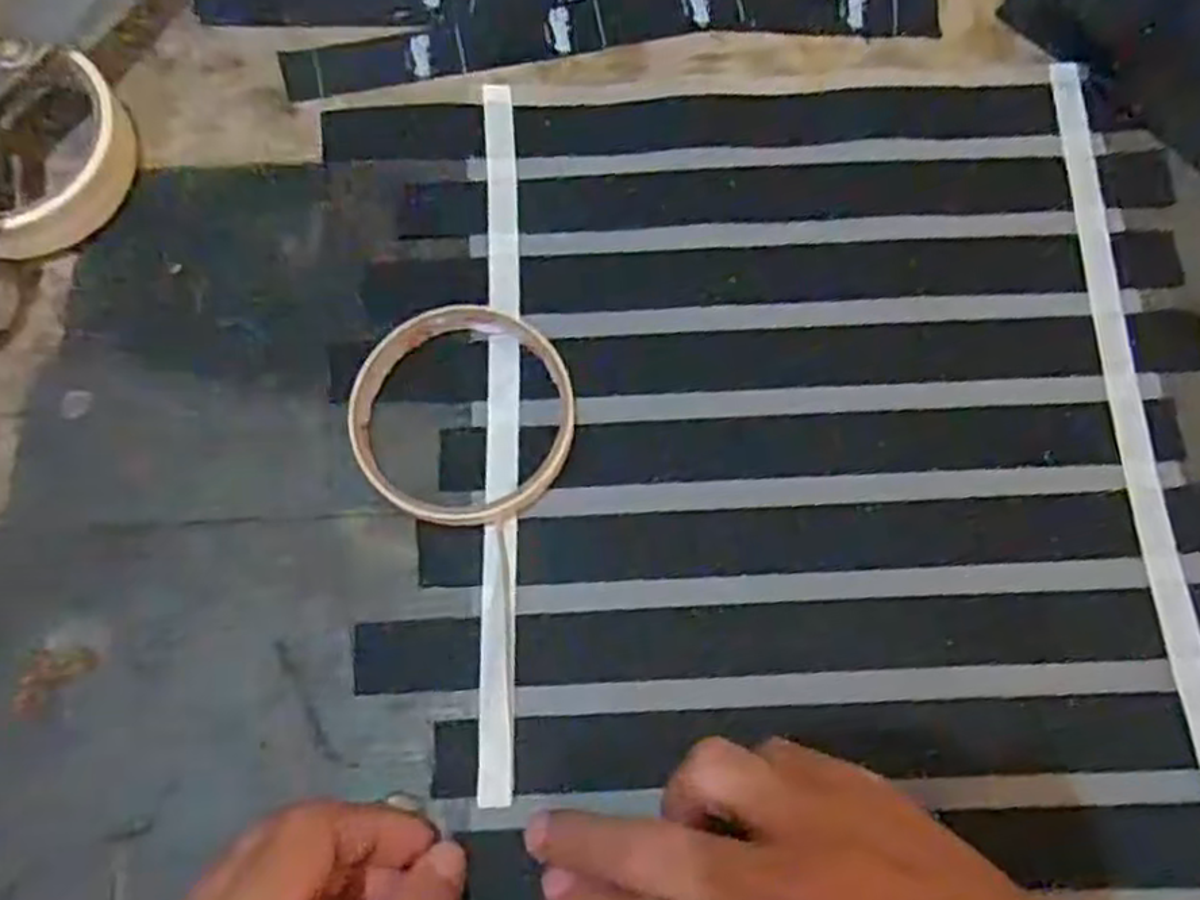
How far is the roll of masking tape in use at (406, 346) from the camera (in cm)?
35.5
